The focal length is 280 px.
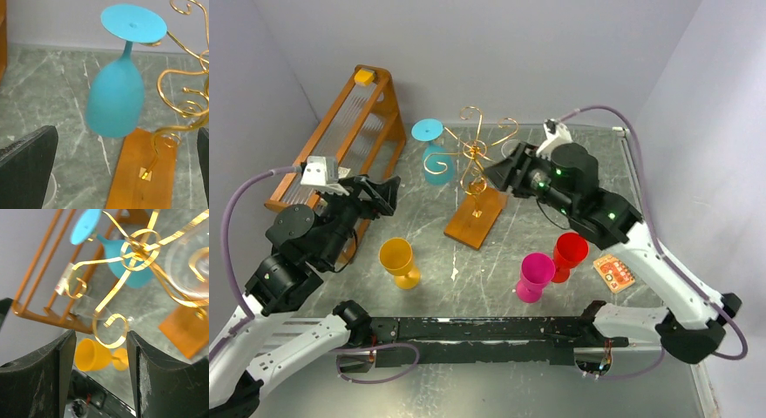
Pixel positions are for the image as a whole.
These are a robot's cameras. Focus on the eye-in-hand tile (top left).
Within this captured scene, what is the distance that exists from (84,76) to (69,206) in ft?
1.091

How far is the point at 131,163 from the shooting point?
0.567 meters

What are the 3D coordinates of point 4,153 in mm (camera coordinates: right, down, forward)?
(-38, 19, 111)

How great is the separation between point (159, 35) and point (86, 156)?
0.346 metres

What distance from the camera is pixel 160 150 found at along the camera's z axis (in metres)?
0.601

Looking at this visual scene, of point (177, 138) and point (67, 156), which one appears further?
point (177, 138)

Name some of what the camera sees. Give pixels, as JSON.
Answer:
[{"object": "teal glass", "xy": [116, 97]}]

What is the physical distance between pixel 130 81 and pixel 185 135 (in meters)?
0.371

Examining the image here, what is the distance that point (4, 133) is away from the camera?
57.0cm

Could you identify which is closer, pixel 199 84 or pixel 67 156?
pixel 67 156

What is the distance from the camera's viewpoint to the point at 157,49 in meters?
0.864

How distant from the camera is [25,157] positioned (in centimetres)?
11.6

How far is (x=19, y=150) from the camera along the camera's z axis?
0.367ft

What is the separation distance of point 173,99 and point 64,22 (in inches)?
13.92

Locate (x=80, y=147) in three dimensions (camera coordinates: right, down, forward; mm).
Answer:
(-48, 89, 587)

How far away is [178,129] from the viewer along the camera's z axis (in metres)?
0.426

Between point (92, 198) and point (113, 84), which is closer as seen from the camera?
point (113, 84)

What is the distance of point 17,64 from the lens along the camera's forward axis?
27.28 inches
